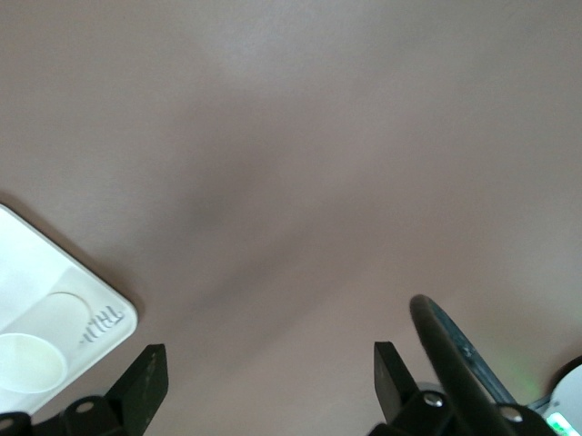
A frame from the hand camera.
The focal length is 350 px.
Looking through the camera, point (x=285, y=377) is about 48.7cm away.
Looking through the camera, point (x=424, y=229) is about 41.9cm away.
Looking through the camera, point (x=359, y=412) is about 52.8cm away.
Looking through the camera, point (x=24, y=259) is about 38.4cm away.
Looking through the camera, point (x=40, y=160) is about 34.8cm away.
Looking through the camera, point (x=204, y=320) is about 43.8cm away.
